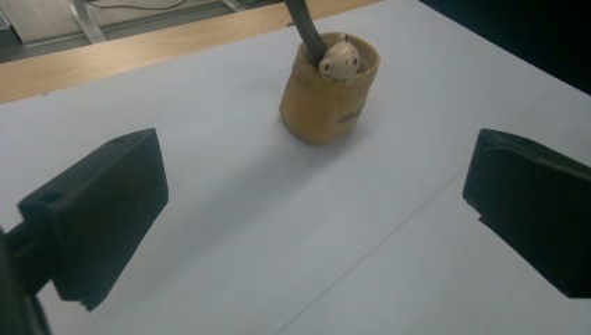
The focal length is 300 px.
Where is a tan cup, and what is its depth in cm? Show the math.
Pixel: (321, 106)
Edge pixels: (290, 76), (364, 100)
Size in the image = sqrt((364 - 290)**2 + (100 - 76)**2) = 78 px
Physical size ~ 7.0 cm
Distance from the camera = focal length * physical size / size in the image = 300 * 7.0 / 78 = 26.9 cm
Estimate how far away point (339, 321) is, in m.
0.204
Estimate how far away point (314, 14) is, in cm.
50.5
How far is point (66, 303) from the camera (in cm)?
18.5
